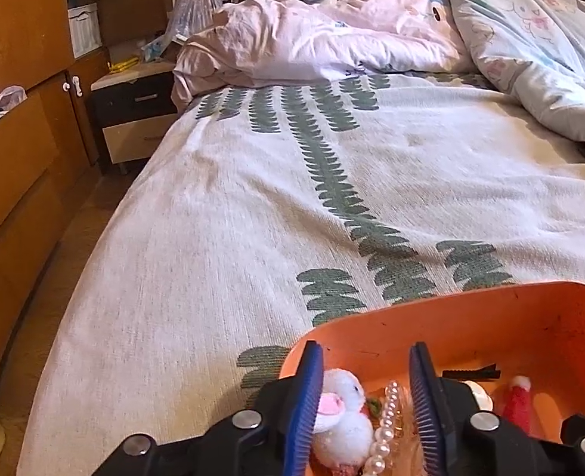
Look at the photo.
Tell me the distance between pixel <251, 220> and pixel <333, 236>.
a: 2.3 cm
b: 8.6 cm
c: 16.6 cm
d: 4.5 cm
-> b
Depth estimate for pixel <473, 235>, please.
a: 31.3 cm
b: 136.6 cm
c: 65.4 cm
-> a
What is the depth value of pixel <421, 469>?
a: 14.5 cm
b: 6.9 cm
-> a
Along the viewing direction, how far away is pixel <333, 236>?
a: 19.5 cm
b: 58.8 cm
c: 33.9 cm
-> c
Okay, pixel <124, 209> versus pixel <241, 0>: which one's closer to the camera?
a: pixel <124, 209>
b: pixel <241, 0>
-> a
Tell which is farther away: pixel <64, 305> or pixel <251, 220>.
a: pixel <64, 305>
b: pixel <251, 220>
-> a
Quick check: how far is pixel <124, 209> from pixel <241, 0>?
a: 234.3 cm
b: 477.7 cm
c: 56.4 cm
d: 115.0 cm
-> d
